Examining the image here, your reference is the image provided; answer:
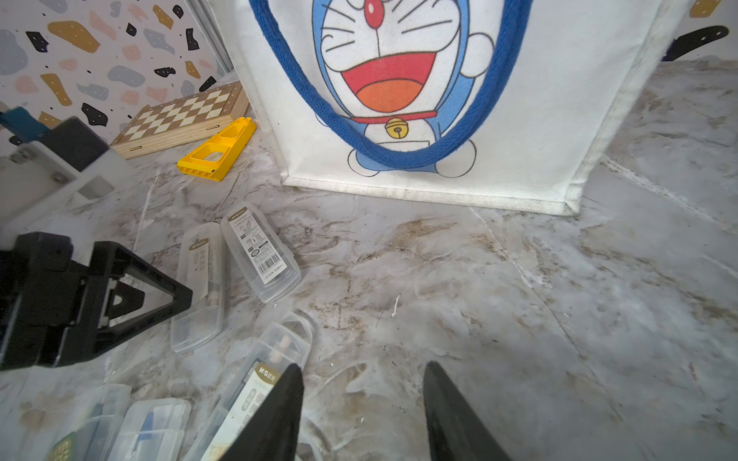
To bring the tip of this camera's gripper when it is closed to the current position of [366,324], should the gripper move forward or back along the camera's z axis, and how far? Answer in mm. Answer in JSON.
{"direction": "forward", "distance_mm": 114}

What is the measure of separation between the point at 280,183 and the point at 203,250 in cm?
11.7

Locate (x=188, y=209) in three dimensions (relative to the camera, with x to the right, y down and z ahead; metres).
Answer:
(-0.238, -0.024, 0.352)

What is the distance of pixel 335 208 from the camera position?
11.58 inches

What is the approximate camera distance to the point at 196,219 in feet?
1.11

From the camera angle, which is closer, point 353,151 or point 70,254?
point 70,254

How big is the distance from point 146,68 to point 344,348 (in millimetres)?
721

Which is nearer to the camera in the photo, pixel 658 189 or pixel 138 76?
pixel 658 189

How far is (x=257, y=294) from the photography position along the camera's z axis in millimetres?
239

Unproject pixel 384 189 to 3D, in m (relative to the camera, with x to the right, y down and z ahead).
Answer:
(0.024, -0.041, 0.289)

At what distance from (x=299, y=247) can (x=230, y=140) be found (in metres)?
0.25

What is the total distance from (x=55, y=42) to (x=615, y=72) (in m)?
0.79

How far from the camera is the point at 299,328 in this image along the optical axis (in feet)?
0.69

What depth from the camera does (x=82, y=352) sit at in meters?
0.14

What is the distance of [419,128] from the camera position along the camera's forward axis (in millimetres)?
214

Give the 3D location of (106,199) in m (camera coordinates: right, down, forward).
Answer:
(-0.419, -0.045, 0.421)

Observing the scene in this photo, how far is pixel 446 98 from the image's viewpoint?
0.19 meters

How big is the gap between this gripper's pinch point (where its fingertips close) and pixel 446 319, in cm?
12.0

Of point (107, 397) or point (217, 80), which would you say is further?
point (217, 80)

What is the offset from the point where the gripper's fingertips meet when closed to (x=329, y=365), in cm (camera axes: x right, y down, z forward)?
(-2.7, 4.7, 10.1)

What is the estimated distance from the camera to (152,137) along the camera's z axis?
45.6cm

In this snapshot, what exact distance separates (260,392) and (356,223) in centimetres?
15.9

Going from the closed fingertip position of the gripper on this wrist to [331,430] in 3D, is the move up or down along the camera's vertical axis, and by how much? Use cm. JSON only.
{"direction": "down", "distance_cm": 7.5}

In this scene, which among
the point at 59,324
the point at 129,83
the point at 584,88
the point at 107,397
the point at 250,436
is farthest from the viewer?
the point at 129,83

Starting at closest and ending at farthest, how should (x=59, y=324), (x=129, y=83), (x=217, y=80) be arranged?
1. (x=59, y=324)
2. (x=129, y=83)
3. (x=217, y=80)

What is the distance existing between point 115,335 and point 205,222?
18.0cm

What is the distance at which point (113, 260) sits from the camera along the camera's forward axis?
0.546ft
